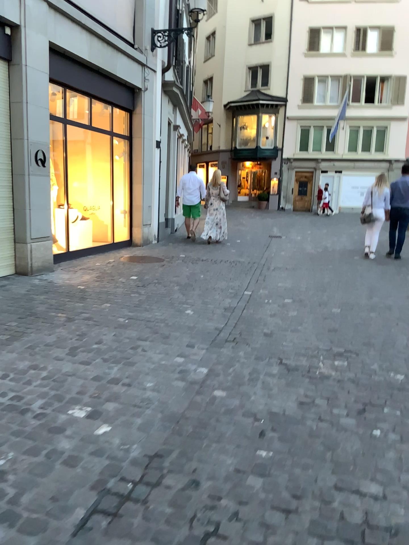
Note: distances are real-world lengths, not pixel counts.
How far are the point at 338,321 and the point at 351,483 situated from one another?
2503 mm

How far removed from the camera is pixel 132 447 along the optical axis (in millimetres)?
2301

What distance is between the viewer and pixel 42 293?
16.2 ft

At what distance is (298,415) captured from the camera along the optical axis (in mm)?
2631

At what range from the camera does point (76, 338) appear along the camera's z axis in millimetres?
3766

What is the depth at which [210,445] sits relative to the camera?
2.33m

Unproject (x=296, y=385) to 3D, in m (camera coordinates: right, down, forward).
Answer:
(0.62, 0.80, 3.03)

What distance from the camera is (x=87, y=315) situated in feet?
14.4

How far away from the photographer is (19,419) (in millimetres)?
2502

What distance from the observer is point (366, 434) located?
2.43 metres

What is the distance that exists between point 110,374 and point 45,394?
477 mm

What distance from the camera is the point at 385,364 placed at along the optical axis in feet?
11.1

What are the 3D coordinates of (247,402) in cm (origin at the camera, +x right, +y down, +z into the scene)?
(27, 84, 279)

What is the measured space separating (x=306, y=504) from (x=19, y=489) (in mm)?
1228

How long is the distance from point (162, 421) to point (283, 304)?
2708 millimetres

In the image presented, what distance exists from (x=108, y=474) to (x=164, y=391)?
88 centimetres

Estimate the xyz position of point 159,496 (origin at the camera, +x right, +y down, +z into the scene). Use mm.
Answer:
(-189, 988, 1946)
